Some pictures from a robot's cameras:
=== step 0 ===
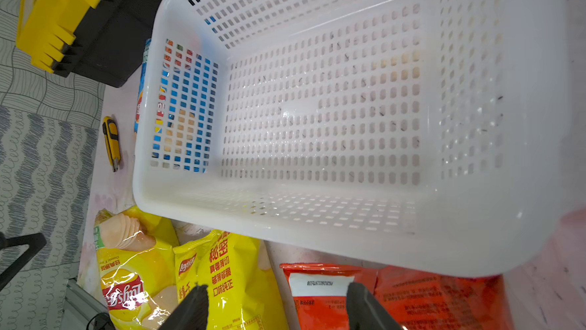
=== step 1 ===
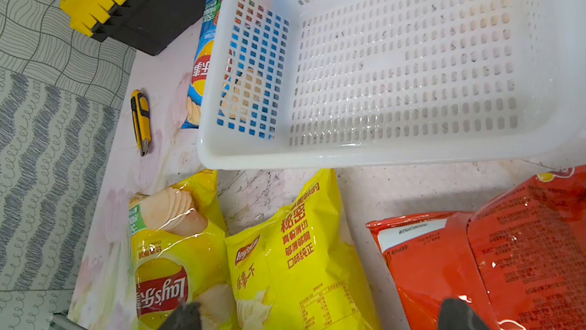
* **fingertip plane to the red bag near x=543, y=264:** 8.7 cm.
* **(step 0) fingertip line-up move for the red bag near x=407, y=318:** Right: 8.2 cm, down: 5.2 cm.
